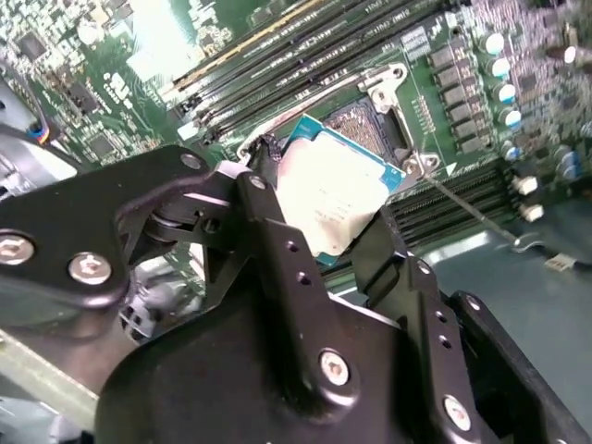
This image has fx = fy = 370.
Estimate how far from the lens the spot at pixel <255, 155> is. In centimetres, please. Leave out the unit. 14.6
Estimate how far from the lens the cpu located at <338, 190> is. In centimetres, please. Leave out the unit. 14.5
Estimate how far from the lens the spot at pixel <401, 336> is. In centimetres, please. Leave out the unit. 9.4
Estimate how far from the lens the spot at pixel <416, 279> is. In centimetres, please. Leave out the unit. 11.6
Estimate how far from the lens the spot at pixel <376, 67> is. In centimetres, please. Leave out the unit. 18.8
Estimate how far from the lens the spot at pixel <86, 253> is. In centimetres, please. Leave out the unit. 6.5
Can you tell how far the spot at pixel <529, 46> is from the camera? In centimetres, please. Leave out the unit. 18.1
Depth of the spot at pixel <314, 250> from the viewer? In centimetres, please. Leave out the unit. 16.0
